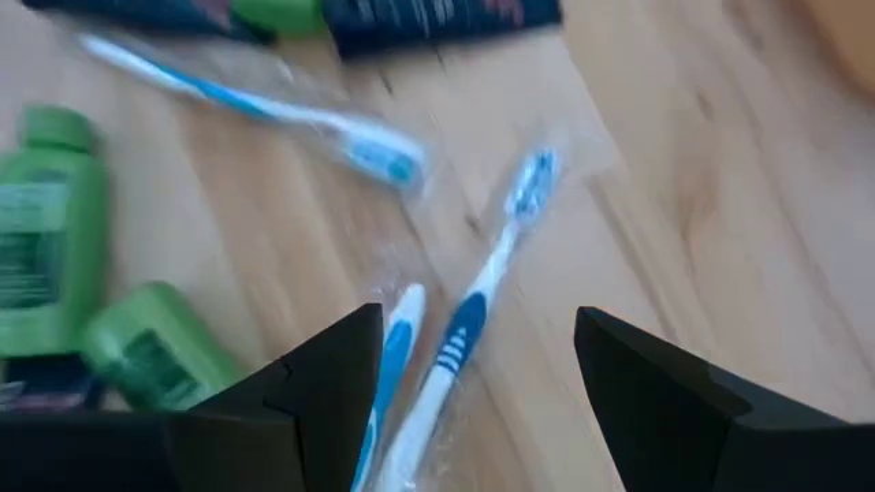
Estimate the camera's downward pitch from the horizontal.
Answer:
82°
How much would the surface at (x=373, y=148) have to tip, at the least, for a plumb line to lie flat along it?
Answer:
85°
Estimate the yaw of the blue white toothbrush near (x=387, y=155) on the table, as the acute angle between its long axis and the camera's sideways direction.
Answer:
24°
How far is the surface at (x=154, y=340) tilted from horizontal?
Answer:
8°
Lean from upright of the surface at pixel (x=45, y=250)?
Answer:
77°
